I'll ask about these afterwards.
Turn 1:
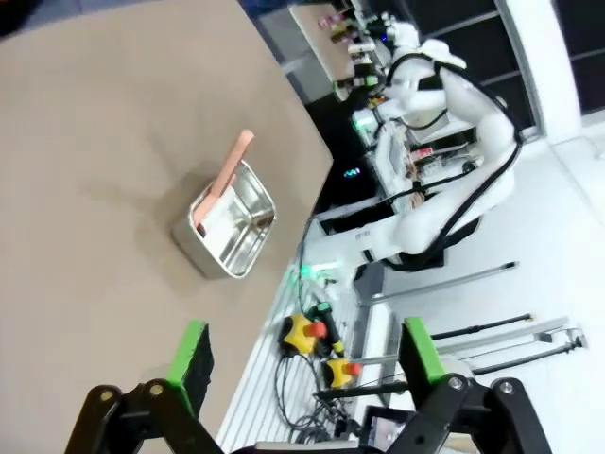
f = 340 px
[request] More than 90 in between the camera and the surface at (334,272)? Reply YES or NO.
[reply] NO
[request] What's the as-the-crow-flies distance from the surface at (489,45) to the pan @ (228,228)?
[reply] about 178.9 in
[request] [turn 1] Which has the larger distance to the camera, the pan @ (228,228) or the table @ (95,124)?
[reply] the pan
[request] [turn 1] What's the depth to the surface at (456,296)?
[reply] about 110.6 in
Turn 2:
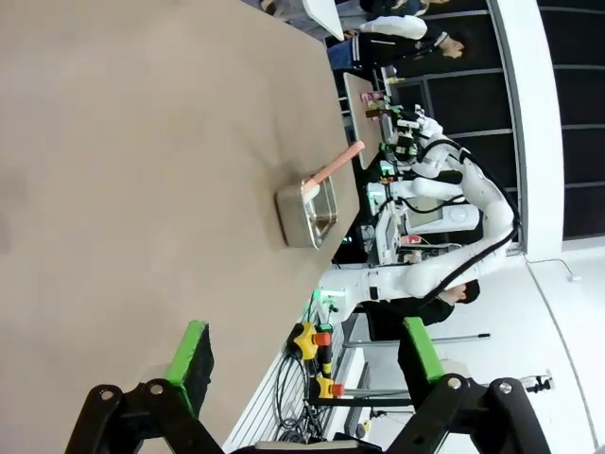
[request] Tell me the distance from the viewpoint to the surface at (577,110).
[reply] about 125.6 in
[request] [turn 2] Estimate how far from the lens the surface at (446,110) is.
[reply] about 164.2 in
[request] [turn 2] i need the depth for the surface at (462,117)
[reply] about 162.3 in
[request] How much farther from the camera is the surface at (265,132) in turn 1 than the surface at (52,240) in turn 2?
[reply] 20.9 in
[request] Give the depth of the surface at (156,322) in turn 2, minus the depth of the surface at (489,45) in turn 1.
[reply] -125.0 in
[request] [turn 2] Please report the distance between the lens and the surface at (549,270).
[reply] about 142.1 in
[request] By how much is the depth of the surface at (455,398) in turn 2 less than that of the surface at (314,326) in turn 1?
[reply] 28.6 in
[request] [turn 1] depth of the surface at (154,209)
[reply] about 17.4 in
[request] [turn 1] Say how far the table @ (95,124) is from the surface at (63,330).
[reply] about 10.4 in
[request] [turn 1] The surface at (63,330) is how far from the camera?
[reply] about 11.5 in
